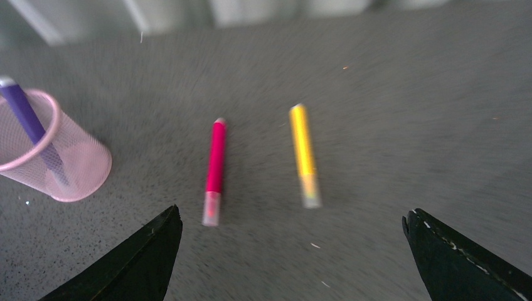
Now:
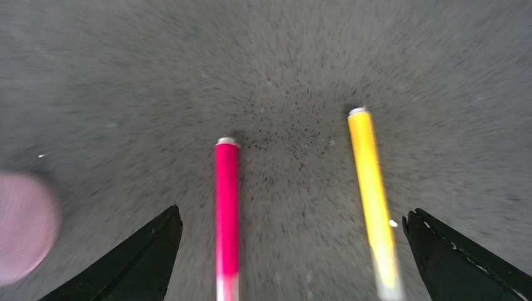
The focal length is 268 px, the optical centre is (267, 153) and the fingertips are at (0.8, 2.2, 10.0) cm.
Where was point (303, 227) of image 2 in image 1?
[261, 170]
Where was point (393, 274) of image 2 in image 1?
[313, 190]
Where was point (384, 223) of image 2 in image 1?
[309, 165]
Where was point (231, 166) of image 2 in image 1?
[221, 136]
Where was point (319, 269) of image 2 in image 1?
[269, 193]
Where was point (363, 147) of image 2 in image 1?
[299, 128]
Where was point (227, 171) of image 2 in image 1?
[218, 139]
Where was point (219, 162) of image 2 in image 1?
[214, 134]
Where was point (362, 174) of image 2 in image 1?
[297, 142]
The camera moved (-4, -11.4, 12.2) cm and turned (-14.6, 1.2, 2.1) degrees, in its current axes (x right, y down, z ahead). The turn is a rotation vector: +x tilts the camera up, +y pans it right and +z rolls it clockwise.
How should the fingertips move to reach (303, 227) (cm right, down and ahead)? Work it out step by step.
In image 1: (261, 170)
Lens distortion: small
Corrected for the turn = (261, 170) rotated by (14.6, -1.2, -2.1) degrees = (255, 101)
Disparity in y = 101 - 227 = -126 px
Pixels from centre = 101 - 153 = -52 px
Depth = (focal length * move down - pixels from centre * move ahead) / disparity = (268 * (-11.4) - (-52) * 12.2) / (-126) = (-3055.2 - (-634.4)) / (-126) = -2420.8 / (-126) = 19.2 cm
Right of the camera = (x - centre x) * depth / focal length = (303 - 267) * 19.2 / 268 = 2.6 cm
Down from the camera = (y - centre y) * depth / focal length = (227 - 153) * 19.2 / 268 = 5.3 cm
Offset = (right, down, depth) - fingertips = (2.6, 5.3, 19.2) - (0.8, 2.2, 10.0) = (1.8, 3.1, 9.2) cm
Would the fingertips close on that exact spot? no
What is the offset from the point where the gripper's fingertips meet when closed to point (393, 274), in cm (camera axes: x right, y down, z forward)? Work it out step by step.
In image 1: (313, 190)
Lens distortion: small
Corrected for the turn = (313, 190) rotated by (14.6, -1.2, -2.1) degrees = (307, 120)
Disparity in y = 120 - 274 = -154 px
Pixels from centre = 120 - 153 = -33 px
Depth = (focal length * move down - pixels from centre * move ahead) / disparity = (268 * (-11.4) - (-33) * 12.2) / (-154) = (-3055.2 - (-402.6)) / (-154) = -2652.6 / (-154) = 17.2 cm
Right of the camera: about 8.4 cm
Down from the camera: about 8.0 cm
Offset = (right, down, depth) - fingertips = (8.4, 8.0, 17.2) - (0.8, 2.2, 10.0) = (7.6, 5.8, 7.2) cm
Would the fingertips close on that exact spot? no
